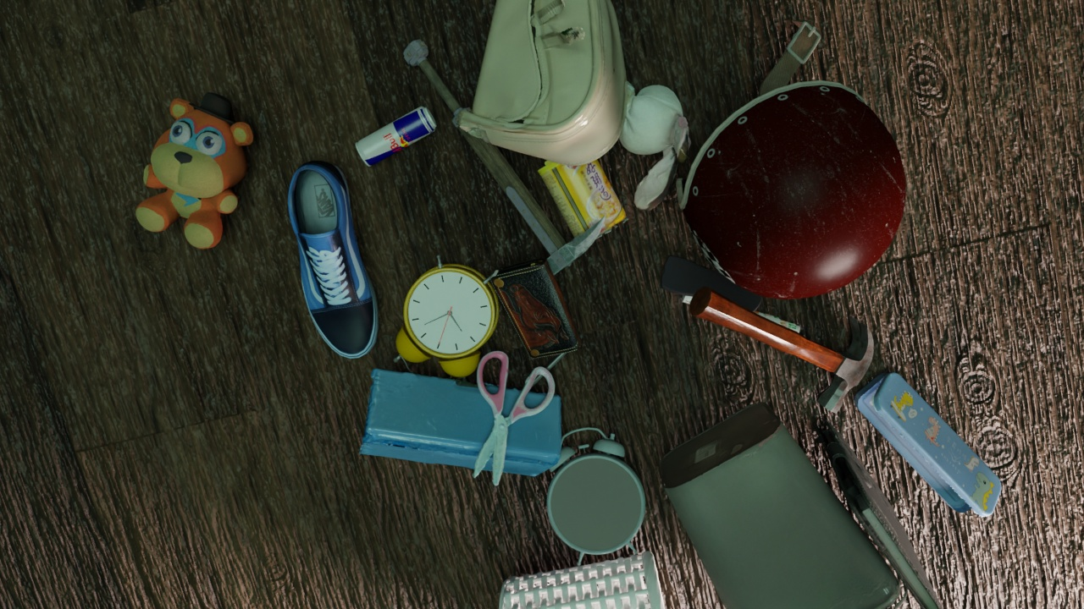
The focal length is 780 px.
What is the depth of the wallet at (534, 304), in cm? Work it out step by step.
Edges: (516, 267), (555, 355)
True span ≈ 11.5 cm
Span in the image = √((555 − 516)² + (355 − 267)²) = 96 px
Depth = focal length × true span / span in the image = 780 × 11.5 / 96 = 93.4 cm
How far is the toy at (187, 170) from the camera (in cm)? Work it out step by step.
Edges: (212, 93), (162, 231)
True span ≈ 17.2 cm
Span in the image = √((212 − 162)² + (231 − 93)²) = 147 px
Depth = focal length × true span / span in the image = 780 × 17.2 / 147 = 91.3 cm
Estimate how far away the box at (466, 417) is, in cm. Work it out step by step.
Edges: (367, 410), (561, 437)
True span ≈ 23.8 cm
Span in the image = √((561 − 367)² + (437 − 410)²) = 196 px
Depth = focal length × true span / span in the image = 780 × 23.8 / 196 = 94.7 cm
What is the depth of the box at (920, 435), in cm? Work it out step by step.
Edges: (870, 383), (993, 511)
True span ≈ 21.6 cm
Span in the image = √((993 − 870)² + (511 − 383)²) = 178 px
Depth = focal length × true span / span in the image = 780 × 21.6 / 178 = 94.7 cm
